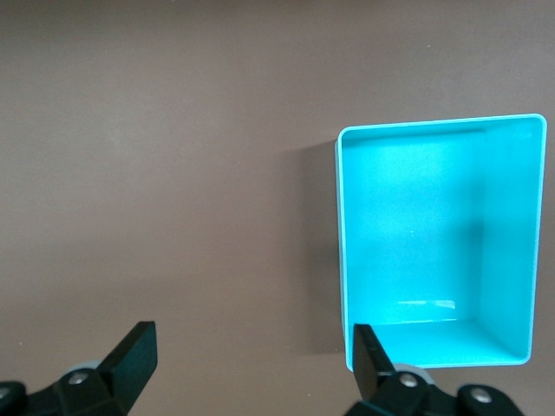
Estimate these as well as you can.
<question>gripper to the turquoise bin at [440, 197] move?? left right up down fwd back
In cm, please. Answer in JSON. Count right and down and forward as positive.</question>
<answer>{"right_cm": 25.4, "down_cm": -3.9, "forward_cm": 34.0}</answer>
